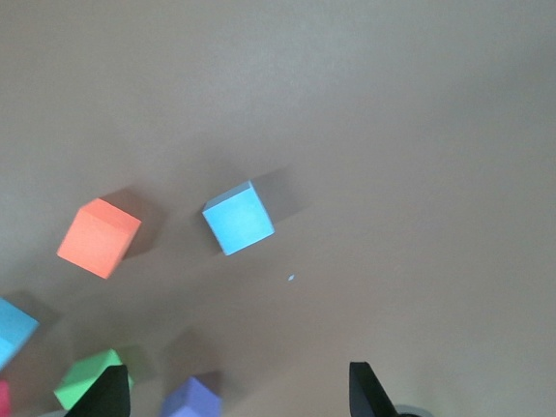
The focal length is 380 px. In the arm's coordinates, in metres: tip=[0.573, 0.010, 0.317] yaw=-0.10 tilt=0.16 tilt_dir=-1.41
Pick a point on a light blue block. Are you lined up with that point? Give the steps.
Light blue block: pixel (237, 217)
Where the gripper would land: (242, 223)
Offset right in the image ≈ -0.005 m
Offset up in the image ≈ 0.009 m
Image right, in the arm's axes = (cos(yaw), sin(yaw)) = (cos(-0.10), sin(-0.10)) = (0.995, -0.100)
Image up, in the arm's axes = (-sin(yaw), cos(yaw)) = (0.100, 0.995)
Move = offset right × image right + offset up × image up = -0.005 × (0.995, -0.100) + 0.009 × (0.100, 0.995) = (-0.004, 0.009) m
Goal = tip + move = (0.573, 0.010) + (-0.004, 0.009) = (0.569, 0.019) m
Length of the move = √((-0.004)² + 0.009²) = 0.010 m
Lined up (within 0.02 m)? 0.010 < 0.02, so yes
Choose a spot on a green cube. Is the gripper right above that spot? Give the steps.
Green cube: pixel (82, 374)
Where the gripper would land: (242, 223)
Offset right in the image ≈ -0.214 m
Offset up in the image ≈ -0.201 m
Image right, in the arm's axes = (cos(yaw), sin(yaw)) = (cos(-0.10), sin(-0.10)) = (0.995, -0.100)
Image up, in the arm's axes = (-sin(yaw), cos(yaw)) = (0.100, 0.995)
Move = offset right × image right + offset up × image up = -0.214 × (0.995, -0.100) + (-0.201) × (0.100, 0.995) = (-0.233, -0.179) m
Goal = tip + move = (0.573, 0.010) + (-0.233, -0.179) = (0.340, -0.169) m
Length of the move = √((-0.233)² + (-0.179)²) = 0.294 m
Lined up (within 0.02 m)? 0.294 ≥ 0.02, so no
